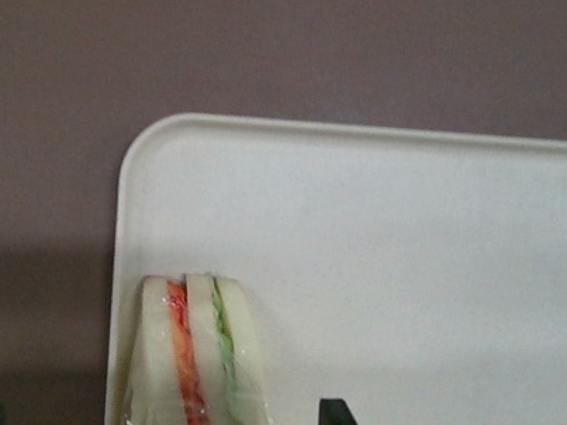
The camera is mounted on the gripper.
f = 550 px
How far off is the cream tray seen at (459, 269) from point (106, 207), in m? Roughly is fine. 0.18 m
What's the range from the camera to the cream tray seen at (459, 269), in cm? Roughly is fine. 30 cm
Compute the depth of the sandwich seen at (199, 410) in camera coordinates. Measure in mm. 216 mm
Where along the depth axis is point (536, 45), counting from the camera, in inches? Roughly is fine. 12 in
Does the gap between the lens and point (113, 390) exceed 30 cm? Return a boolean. False
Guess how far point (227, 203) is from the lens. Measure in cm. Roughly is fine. 27 cm
